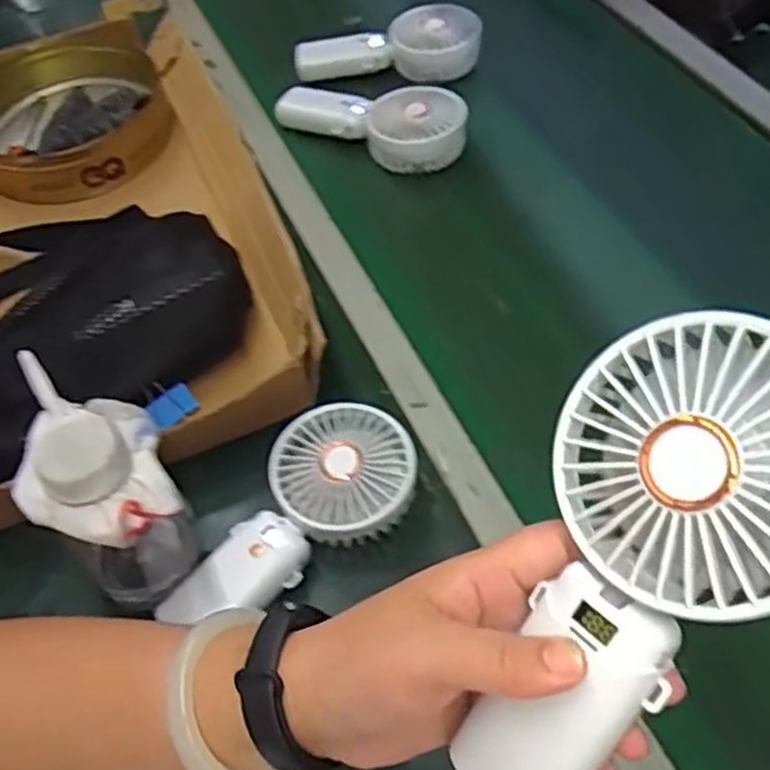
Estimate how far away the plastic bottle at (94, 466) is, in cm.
44.8
